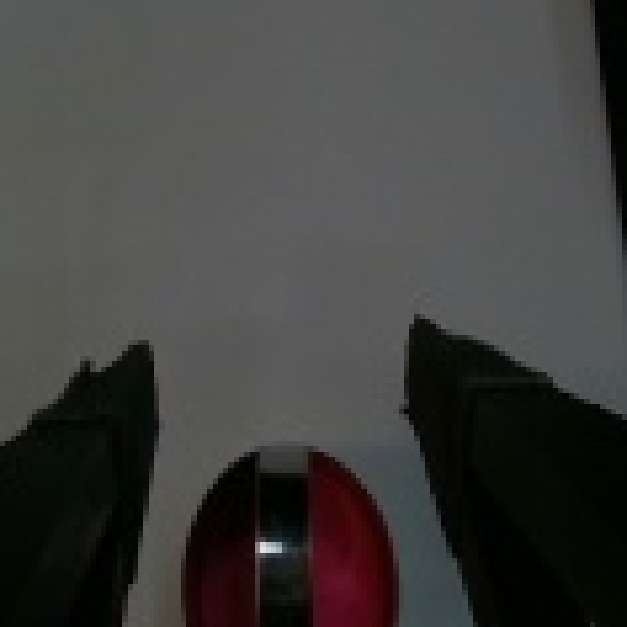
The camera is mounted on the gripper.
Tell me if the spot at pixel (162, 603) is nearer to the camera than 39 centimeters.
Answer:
yes
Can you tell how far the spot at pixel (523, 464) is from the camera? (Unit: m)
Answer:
0.103
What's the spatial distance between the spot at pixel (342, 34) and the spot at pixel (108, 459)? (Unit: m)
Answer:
0.179
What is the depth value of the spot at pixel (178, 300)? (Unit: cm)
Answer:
24.9
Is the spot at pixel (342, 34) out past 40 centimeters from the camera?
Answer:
no
